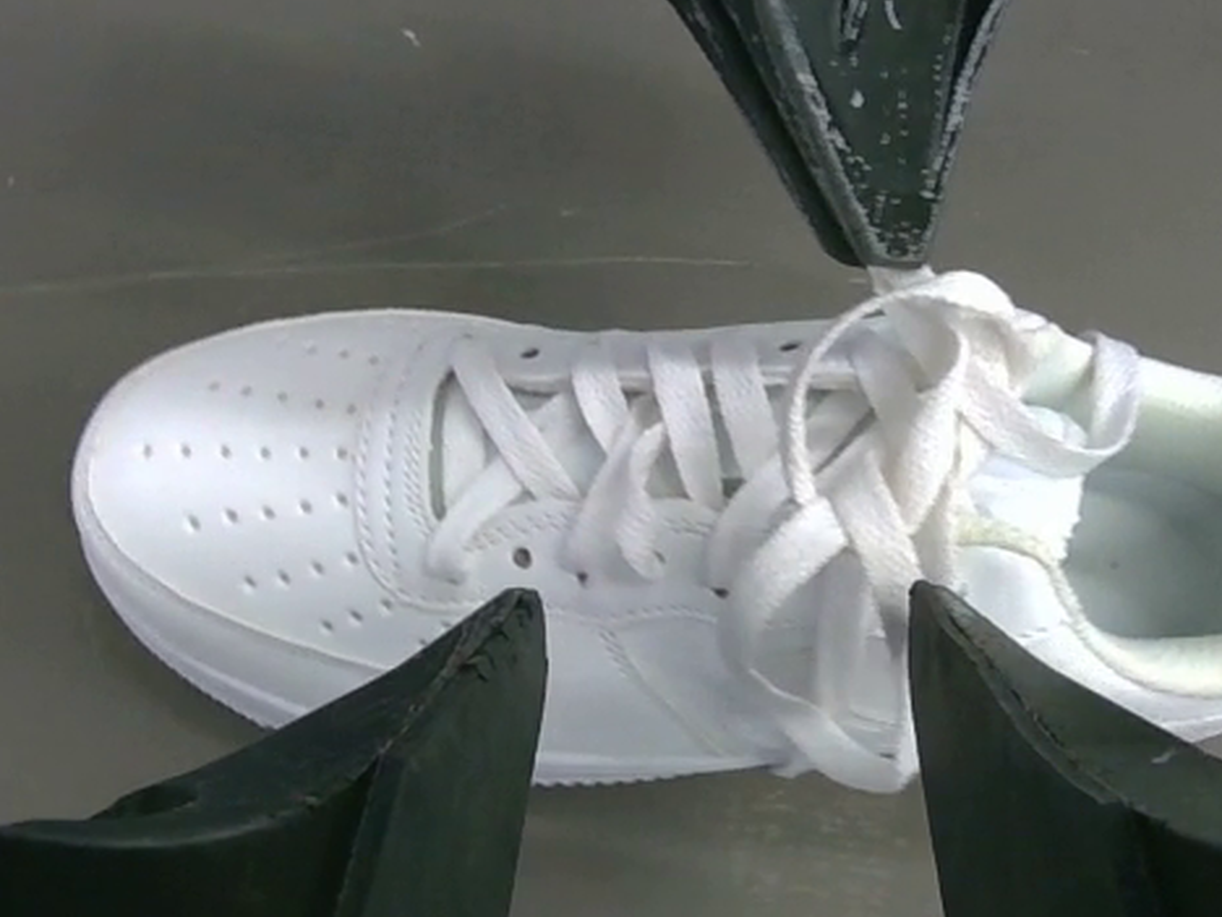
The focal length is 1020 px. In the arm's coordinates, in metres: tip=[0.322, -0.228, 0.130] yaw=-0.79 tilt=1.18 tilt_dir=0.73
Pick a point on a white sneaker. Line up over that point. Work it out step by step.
White sneaker: at (721, 505)
Spot straight below the gripper: (698, 652)
Gap right in the picture ≈ 0.003 m
Gap up in the picture ≈ 0.023 m
Picture right, in the arm's axes = (cos(yaw), sin(yaw)) = (cos(-0.79), sin(-0.79)) = (0.704, -0.710)
Picture up, in the arm's axes = (-sin(yaw), cos(yaw)) = (0.710, 0.704)
Move = gap right × picture right + gap up × picture up = 0.003 × (0.704, -0.710) + 0.023 × (0.710, 0.704) = (0.018, 0.014) m
Goal = tip + move = (0.322, -0.228) + (0.018, 0.014) = (0.340, -0.214) m
Distance to move = √(0.018² + 0.014²) = 0.023 m
Already lined up (within 0.02 m)? 0.023 ≥ 0.02, so no
